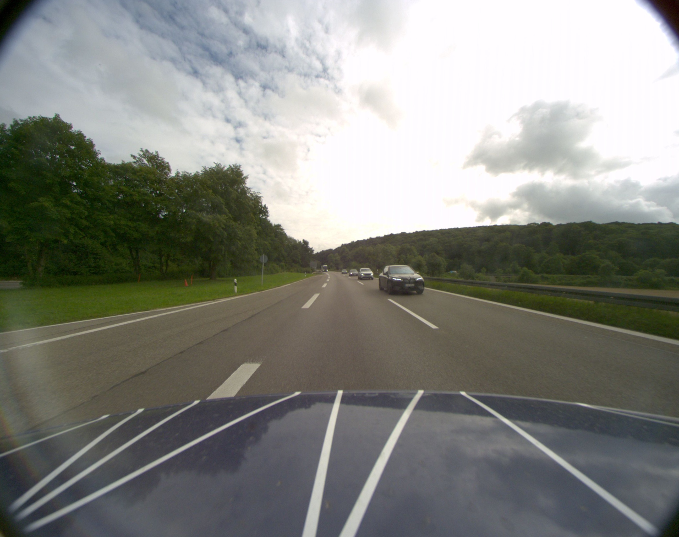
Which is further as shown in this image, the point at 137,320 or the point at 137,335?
the point at 137,320

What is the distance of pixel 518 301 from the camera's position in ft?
29.0

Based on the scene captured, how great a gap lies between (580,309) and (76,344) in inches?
520

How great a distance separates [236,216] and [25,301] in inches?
786

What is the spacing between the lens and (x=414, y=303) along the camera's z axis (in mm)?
10952

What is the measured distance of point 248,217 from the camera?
1215 inches

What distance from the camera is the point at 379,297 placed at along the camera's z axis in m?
13.3

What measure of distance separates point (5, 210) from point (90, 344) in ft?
73.0

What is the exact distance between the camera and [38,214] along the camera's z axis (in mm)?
18912

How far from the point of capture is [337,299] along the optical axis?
43.9 ft

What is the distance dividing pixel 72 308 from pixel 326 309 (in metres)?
11.6

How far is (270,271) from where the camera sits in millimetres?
57175

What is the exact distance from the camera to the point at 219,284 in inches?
1037

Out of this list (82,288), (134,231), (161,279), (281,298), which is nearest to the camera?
(281,298)

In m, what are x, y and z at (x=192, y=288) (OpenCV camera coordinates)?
(-13.21, 1.58, 21.31)

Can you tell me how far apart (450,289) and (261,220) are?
128ft

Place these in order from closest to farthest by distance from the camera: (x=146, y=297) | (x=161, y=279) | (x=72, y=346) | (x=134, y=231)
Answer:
(x=72, y=346)
(x=146, y=297)
(x=134, y=231)
(x=161, y=279)

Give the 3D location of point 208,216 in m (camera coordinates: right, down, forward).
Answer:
(-13.93, -5.72, 25.08)

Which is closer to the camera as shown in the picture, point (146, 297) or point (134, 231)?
point (146, 297)

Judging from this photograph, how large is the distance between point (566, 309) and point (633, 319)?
1.52 meters

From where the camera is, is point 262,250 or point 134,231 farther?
point 262,250

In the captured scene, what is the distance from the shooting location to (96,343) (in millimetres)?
5835

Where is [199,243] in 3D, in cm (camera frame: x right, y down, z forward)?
(-1538, -295, 2588)
